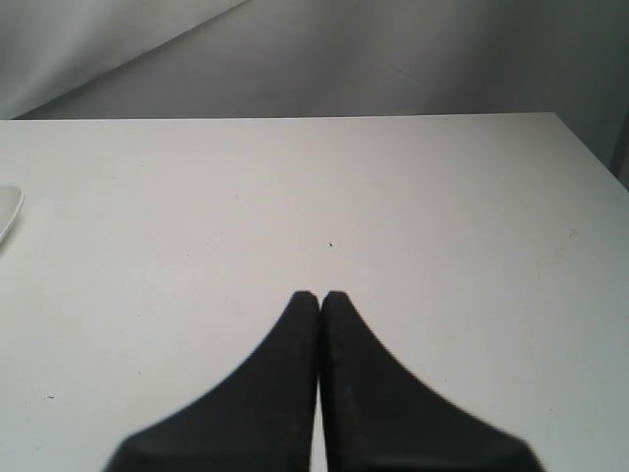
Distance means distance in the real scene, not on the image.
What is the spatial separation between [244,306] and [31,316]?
0.158 m

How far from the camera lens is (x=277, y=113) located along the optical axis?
2.740 feet

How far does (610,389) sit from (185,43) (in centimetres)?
71.1

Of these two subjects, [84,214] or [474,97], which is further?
[474,97]

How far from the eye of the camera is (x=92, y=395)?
31.0cm

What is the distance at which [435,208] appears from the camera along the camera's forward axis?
476 millimetres

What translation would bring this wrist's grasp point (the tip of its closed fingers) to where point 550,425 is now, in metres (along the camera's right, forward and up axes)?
(0.139, 0.168, -0.090)

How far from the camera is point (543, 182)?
513mm

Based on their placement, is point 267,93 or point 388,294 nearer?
point 388,294

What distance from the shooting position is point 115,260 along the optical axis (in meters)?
0.421

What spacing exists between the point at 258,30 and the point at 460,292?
55.4 centimetres

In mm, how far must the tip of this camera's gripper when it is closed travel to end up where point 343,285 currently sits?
270

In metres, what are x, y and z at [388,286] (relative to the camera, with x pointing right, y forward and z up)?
(0.060, 0.387, -0.056)

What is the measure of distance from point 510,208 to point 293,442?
0.463 metres

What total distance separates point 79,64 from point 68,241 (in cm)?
44.7

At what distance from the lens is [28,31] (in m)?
0.748

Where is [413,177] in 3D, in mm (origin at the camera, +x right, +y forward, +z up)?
(109, 527, 42)

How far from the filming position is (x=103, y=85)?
0.797 metres

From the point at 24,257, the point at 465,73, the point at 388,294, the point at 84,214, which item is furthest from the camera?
the point at 465,73

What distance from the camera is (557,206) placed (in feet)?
1.565

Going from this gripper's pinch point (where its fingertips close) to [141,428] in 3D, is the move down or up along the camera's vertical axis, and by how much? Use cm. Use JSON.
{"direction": "down", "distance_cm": 9.2}

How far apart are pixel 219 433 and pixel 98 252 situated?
0.414 metres

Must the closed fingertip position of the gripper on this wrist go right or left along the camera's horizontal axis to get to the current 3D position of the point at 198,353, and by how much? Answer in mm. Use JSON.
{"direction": "left", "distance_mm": 81}

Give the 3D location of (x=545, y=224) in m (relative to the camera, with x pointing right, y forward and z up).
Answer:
(0.215, 0.452, -0.008)

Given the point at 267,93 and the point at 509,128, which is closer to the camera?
the point at 509,128

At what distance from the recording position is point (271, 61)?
788 millimetres

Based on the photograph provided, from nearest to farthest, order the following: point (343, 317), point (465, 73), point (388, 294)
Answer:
1. point (343, 317)
2. point (388, 294)
3. point (465, 73)
